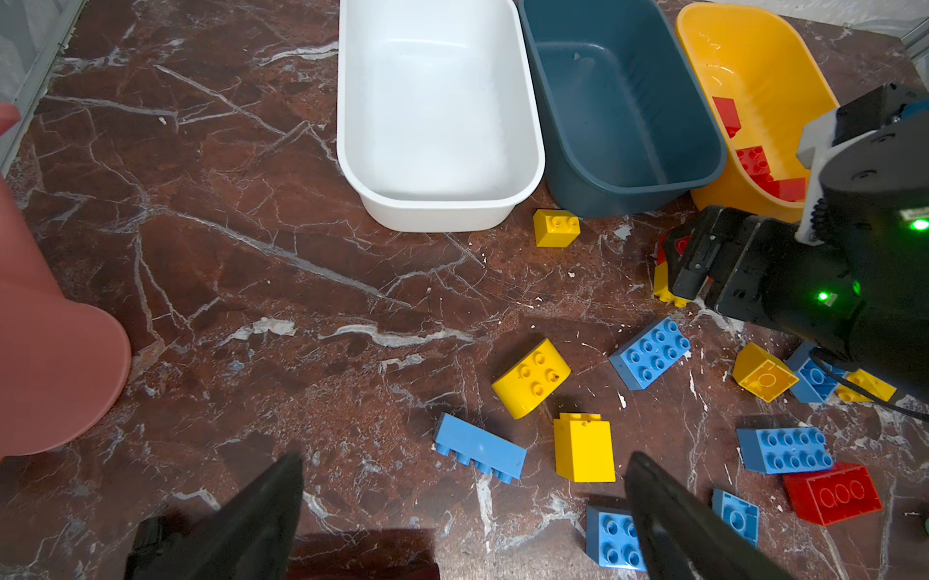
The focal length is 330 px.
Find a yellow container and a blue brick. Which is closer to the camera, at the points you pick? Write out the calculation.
Yellow container: at (750, 57), depth ≈ 40.8 cm
Blue brick: at (498, 457), depth ≈ 22.8 cm
Depths: 22.8 < 40.8
Closer: blue brick
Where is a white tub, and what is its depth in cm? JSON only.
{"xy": [440, 136], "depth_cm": 33.5}
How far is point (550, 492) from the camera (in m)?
0.256
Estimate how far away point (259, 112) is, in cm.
31.5
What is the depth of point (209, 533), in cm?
6.6
